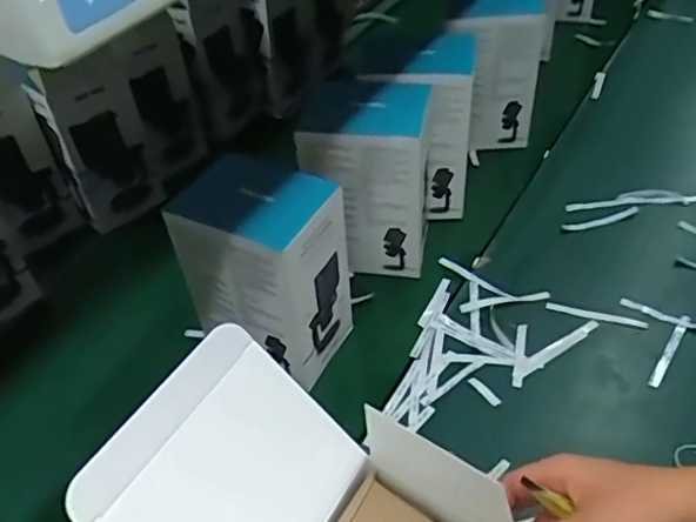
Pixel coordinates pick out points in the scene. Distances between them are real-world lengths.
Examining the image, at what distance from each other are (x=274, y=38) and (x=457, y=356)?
0.635 m

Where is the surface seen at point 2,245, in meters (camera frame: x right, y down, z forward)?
(-0.431, -0.020, 0.818)

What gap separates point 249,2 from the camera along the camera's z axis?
3.458ft

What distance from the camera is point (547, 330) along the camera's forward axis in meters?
0.801

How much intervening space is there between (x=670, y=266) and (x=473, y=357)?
33.0 centimetres

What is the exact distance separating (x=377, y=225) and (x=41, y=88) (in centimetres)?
45.9

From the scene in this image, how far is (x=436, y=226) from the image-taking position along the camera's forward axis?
937mm

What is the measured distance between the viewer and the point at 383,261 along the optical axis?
0.874 m

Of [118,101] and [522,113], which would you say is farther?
[522,113]

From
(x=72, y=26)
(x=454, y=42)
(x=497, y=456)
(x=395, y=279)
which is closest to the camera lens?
(x=72, y=26)

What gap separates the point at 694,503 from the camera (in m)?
0.413

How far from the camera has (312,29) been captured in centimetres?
114.1

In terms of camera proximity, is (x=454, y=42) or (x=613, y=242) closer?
(x=454, y=42)

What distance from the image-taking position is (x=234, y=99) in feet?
3.967

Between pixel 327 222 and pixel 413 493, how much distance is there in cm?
30.7

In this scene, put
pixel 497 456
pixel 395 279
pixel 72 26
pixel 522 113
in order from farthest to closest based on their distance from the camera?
1. pixel 522 113
2. pixel 395 279
3. pixel 497 456
4. pixel 72 26

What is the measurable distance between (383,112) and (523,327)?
0.308 metres

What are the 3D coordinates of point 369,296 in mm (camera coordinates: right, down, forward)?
(28, 46, 844)

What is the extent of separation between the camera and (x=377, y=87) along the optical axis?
788 millimetres

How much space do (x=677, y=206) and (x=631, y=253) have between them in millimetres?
105

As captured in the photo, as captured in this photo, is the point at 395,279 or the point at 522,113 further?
the point at 522,113

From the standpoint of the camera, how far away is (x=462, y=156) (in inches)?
34.58

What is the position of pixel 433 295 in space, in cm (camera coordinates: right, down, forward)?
(11.3, 4.6, 86.6)
